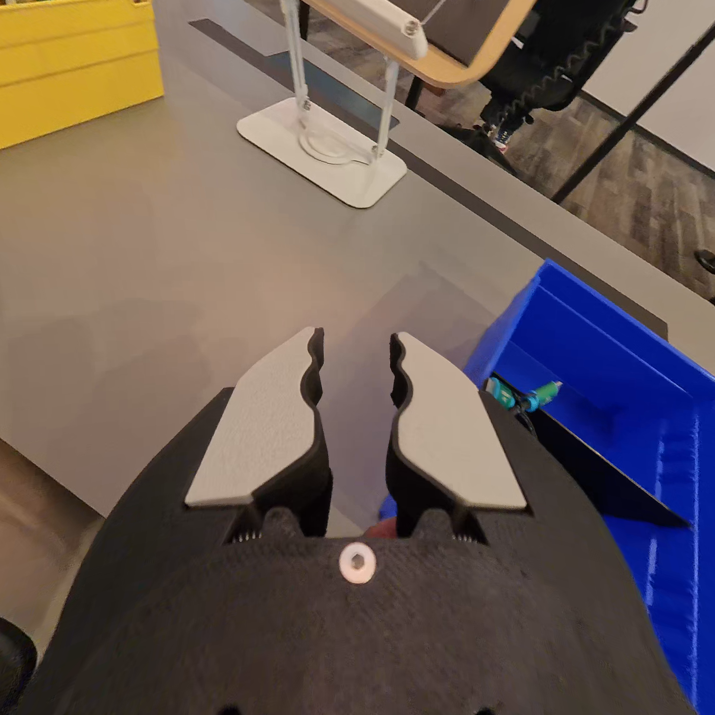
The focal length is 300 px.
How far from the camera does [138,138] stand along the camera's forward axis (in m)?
0.37

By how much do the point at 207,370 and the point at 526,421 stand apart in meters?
0.28

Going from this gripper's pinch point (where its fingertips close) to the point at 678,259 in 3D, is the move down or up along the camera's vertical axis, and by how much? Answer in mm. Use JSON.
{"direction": "up", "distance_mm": 707}

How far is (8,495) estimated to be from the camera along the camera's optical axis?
222mm

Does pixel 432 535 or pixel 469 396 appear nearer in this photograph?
pixel 432 535

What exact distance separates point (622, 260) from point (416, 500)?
699 mm

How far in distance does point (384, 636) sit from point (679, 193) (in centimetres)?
435.9

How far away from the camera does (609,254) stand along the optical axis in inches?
21.34

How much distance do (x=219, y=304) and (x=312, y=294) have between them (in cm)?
9.6

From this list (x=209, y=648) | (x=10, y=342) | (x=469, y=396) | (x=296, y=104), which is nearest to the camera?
(x=209, y=648)

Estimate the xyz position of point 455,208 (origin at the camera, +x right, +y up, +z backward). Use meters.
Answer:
(0.157, 0.239, -0.481)

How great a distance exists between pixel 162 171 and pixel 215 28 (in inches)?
16.12

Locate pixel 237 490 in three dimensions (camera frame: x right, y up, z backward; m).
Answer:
(-0.025, -0.028, -0.064)

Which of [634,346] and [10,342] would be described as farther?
[634,346]

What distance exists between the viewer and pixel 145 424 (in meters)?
0.24

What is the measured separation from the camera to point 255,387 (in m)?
0.09

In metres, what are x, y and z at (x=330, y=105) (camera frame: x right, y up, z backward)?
(-0.048, 0.437, -0.521)

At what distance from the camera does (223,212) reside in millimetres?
352

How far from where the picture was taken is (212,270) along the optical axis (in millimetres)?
313

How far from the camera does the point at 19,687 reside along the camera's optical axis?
0.13 metres

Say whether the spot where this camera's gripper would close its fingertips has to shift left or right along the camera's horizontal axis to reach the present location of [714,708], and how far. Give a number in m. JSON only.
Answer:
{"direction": "right", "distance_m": 0.200}

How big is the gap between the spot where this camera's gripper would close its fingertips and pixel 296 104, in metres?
0.49

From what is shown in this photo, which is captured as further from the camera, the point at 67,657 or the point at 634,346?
the point at 634,346

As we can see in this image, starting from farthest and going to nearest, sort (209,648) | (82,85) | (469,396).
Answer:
(82,85) → (469,396) → (209,648)

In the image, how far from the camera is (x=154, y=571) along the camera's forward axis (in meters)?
0.05

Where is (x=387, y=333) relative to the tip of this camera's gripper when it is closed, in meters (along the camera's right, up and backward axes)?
(0.033, 0.016, -0.193)

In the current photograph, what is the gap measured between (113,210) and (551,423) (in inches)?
18.53
